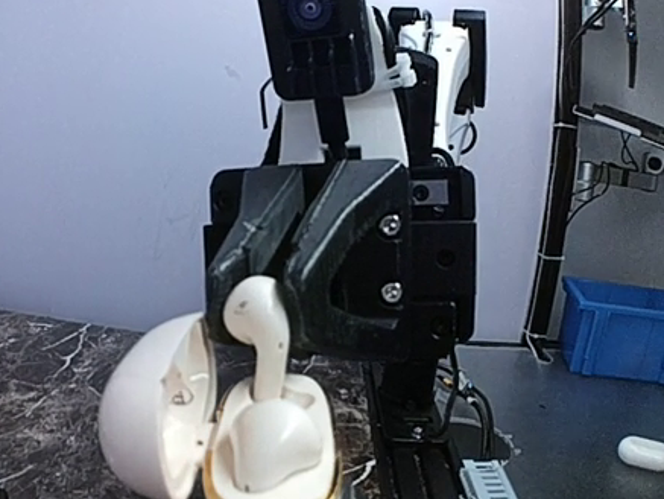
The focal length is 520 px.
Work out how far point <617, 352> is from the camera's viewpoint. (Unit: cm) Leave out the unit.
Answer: 69
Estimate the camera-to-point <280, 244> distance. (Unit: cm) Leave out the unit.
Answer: 14
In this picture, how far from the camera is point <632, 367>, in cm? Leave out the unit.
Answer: 69
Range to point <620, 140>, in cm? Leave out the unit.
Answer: 88
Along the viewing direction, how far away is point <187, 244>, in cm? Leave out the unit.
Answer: 78
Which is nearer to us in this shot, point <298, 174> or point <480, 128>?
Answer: point <298, 174>
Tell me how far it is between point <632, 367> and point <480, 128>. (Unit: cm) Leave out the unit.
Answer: 43
